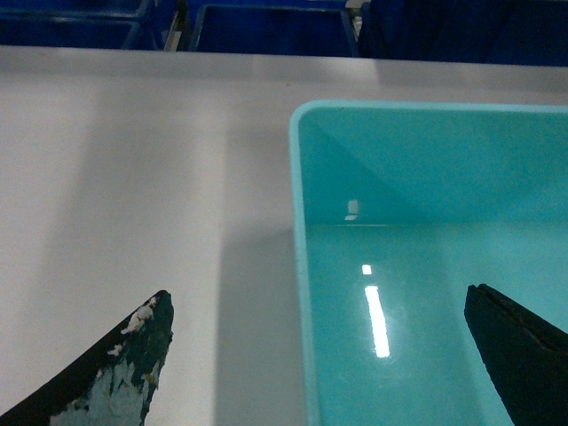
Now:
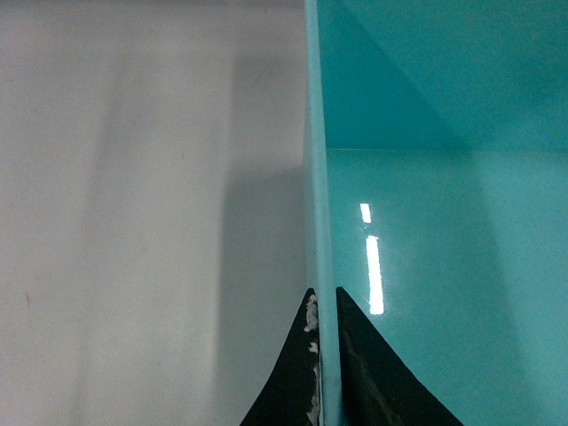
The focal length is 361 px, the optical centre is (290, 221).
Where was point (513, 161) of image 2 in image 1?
[513, 229]
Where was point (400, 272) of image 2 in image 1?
[427, 339]
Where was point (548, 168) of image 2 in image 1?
[543, 234]
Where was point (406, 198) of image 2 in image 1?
[425, 267]
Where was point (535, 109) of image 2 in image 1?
[532, 189]
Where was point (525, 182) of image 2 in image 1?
[525, 248]
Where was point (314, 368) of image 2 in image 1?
on the gripper
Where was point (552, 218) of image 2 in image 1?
[552, 281]
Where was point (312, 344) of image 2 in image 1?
on the gripper
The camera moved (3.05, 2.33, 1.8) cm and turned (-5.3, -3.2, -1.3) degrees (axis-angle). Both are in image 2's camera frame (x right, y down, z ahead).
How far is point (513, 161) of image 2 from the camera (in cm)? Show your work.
In image 1: (513, 229)
Lens distortion: small
Without the rotation = (513, 229) rotated by (5.3, 3.2, 1.3) degrees = (542, 201)
Parallax in y = 201 - 161 = 40 px
Pixels from centre = 201 - 221 = -20 px
Depth = (focal length * move down - pixels from centre * move ahead) / parallax = (361 * 2.33 - (-20) * 1.8) / 40 = (841.13 - (-36)) / 40 = 877.13 / 40 = 21.9 cm
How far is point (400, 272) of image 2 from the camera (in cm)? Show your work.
In image 1: (427, 339)
Lens distortion: small
Without the rotation = (427, 339) rotated by (5.3, 3.2, 1.3) degrees = (444, 308)
Parallax in x = 444 - 400 = 44 px
Pixels from centre = 444 - 290 = 154 px
Depth = (focal length * move right - pixels from centre * move ahead) / parallax = (361 * 3.05 - 154 * 1.8) / 44 = (1101.05 - 277.2) / 44 = 823.85 / 44 = 18.7 cm
